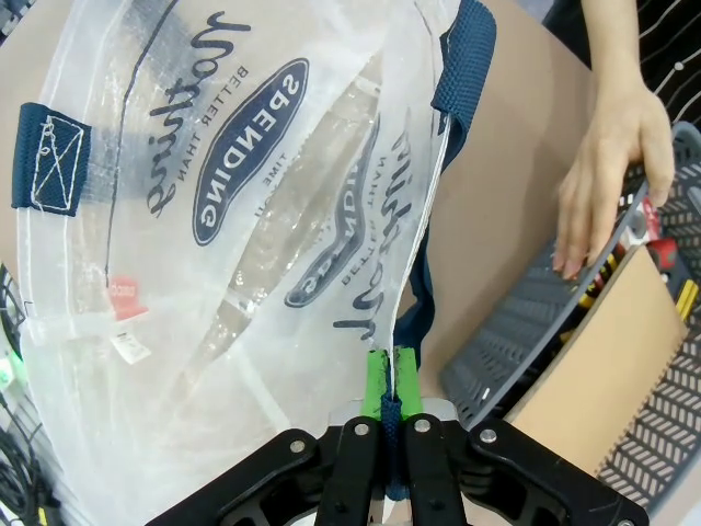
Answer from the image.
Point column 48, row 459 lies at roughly 47.9 cm from the camera.
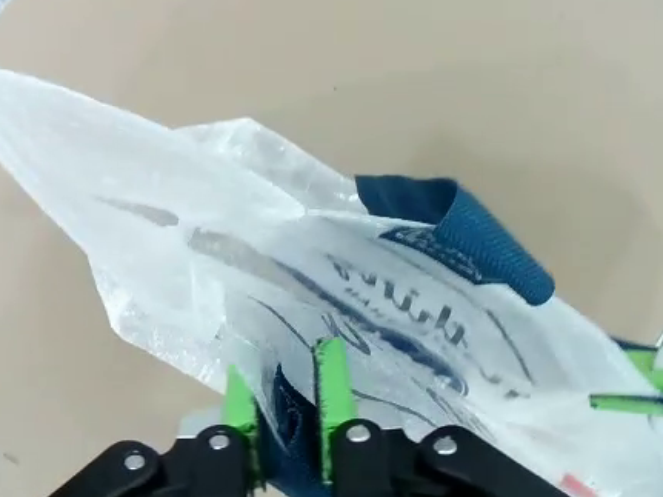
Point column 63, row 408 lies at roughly 34.9 cm from the camera.
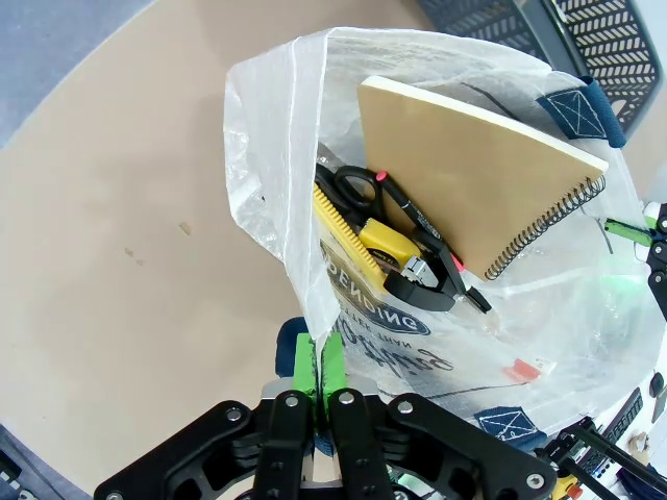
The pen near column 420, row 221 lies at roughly 25.7 cm from the camera.
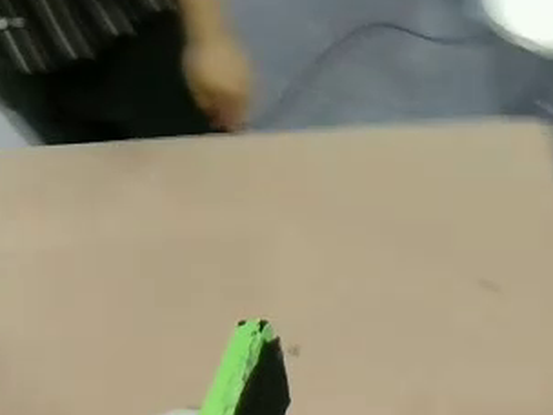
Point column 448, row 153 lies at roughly 52.5 cm from the camera.
